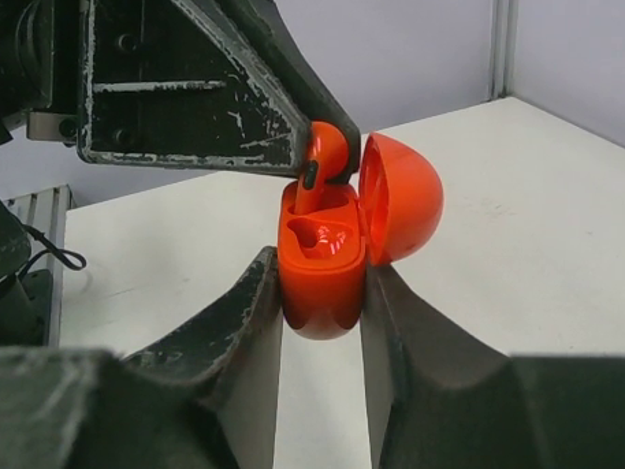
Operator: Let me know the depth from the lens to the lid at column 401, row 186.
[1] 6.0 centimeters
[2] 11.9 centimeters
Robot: 2
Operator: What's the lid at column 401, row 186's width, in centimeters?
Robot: 2.0 centimeters
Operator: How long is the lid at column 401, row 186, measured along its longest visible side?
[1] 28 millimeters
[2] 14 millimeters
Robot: 1
